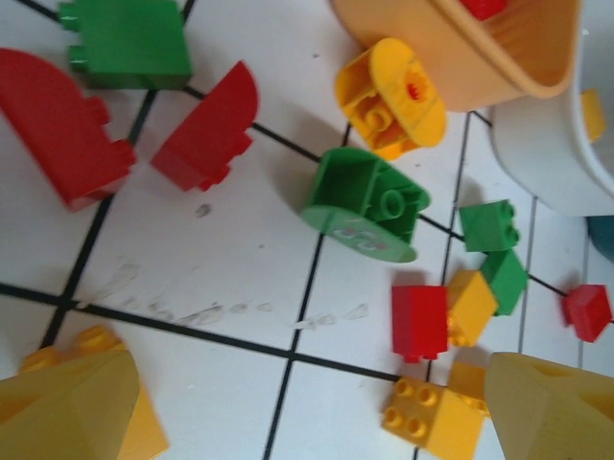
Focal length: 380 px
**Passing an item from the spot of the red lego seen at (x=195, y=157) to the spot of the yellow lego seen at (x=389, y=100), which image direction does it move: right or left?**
right

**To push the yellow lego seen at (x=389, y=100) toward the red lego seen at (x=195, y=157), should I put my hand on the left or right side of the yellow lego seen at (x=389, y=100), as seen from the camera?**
right

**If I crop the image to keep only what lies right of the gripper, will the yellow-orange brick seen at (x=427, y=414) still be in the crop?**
yes

